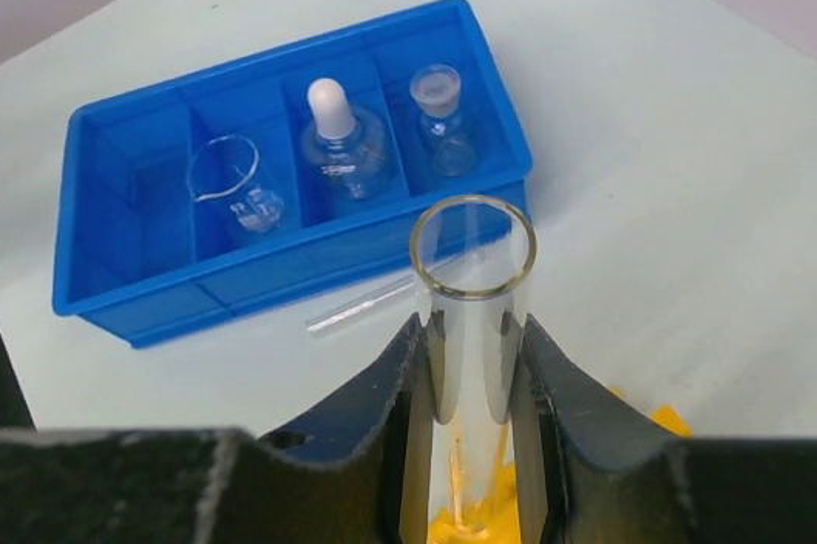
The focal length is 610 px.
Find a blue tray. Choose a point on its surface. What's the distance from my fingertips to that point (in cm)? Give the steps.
Where the fingertips would meet: pixel (473, 324), depth: about 14.9 cm
Blue tray: pixel (167, 255), depth: about 52.3 cm
Ahead = object depth - fingertip depth = 52.3 - 14.9 = 37.4 cm
Right of the fingertips: about -26.9 cm
Down from the fingertips: about -1.7 cm
Straight-line distance = sqrt(ahead^2 + right^2 + down^2) = sqrt(37.4^2 + (-26.9)^2 + (-1.7)^2) = 46.1 cm
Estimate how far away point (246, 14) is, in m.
0.680
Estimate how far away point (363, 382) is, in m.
0.098
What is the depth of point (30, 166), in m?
0.606
